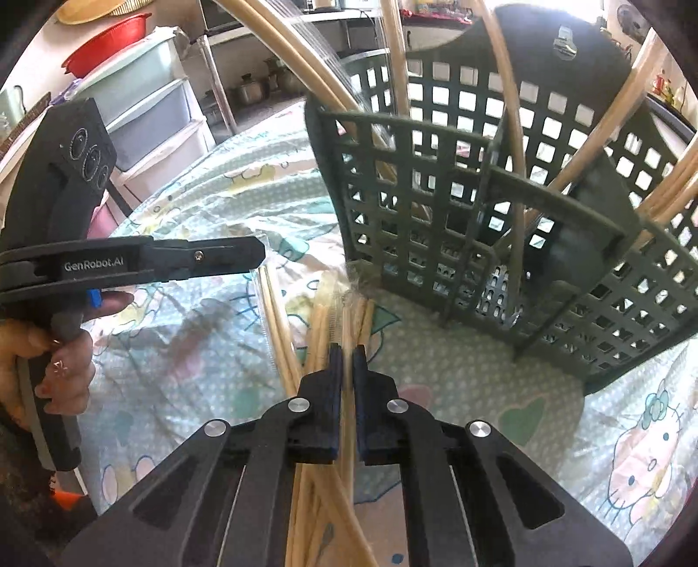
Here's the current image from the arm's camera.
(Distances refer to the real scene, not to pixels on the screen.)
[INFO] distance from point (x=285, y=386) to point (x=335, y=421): 6.1 centimetres
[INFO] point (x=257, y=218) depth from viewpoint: 21.6 centimetres
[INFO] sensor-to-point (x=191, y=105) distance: 55.0 centimetres
